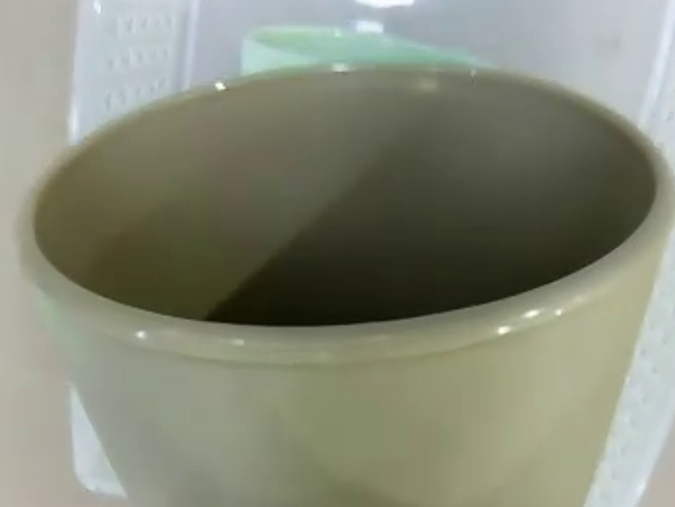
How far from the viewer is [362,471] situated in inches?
2.78

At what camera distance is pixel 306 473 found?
0.232ft

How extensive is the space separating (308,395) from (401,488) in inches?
0.68

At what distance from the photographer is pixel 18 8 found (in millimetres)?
296

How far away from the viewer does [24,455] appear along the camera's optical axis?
33.2cm

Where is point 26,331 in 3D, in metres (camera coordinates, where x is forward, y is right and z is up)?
(0.321, -0.153, -0.034)

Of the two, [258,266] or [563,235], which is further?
[258,266]

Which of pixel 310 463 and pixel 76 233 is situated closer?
pixel 310 463

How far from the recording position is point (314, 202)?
136 millimetres

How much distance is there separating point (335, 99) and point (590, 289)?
0.074 m

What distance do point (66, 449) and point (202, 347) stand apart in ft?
1.011

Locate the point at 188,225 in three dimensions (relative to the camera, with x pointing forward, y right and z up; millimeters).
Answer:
(128, -27, 6)

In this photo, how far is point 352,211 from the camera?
5.38 inches

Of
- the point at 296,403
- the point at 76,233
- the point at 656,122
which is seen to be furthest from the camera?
the point at 656,122

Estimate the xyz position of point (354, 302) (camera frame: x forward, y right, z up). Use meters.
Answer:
(0.144, 0.004, -0.010)

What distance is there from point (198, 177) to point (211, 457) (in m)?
0.066

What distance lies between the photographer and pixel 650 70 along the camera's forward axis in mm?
283

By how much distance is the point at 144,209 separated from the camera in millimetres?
121

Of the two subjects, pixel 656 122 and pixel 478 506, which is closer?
pixel 478 506

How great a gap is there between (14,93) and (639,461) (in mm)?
312

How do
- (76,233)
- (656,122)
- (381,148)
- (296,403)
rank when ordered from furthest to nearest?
1. (656,122)
2. (381,148)
3. (76,233)
4. (296,403)

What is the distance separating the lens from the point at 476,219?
128 millimetres
